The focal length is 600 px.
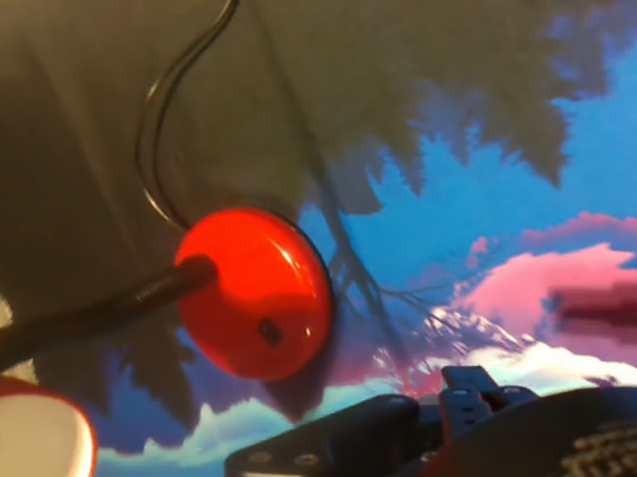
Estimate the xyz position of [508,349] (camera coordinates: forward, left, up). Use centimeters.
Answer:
(39.5, -12.8, -7.4)

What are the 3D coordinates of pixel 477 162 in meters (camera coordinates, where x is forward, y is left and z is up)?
(0.376, -0.101, 0.049)

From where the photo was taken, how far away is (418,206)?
40.4 centimetres

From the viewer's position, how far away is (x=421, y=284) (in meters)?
0.416

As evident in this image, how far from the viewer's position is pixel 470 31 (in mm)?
360

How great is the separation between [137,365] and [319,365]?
20.5 cm

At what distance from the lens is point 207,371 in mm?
544

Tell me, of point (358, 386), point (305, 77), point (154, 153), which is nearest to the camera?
point (305, 77)

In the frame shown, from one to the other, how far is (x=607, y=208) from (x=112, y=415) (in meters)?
0.511

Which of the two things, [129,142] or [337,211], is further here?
[129,142]

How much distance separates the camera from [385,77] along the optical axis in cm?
39.5

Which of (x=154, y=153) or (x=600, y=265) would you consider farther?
(x=154, y=153)

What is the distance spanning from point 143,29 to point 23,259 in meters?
0.286

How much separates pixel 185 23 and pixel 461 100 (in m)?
0.224

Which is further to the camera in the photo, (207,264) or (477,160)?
(207,264)

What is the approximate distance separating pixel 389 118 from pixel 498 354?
0.176m

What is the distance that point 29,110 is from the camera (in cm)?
57.2

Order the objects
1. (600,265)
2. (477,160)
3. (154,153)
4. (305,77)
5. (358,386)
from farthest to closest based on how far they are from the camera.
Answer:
1. (154,153)
2. (358,386)
3. (305,77)
4. (477,160)
5. (600,265)

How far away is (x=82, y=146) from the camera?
0.551 meters

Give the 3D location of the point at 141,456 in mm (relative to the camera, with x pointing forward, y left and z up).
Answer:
(618, 177, -219)

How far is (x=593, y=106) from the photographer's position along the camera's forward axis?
334 mm

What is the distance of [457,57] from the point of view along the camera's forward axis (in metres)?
0.368

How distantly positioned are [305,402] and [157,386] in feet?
0.544
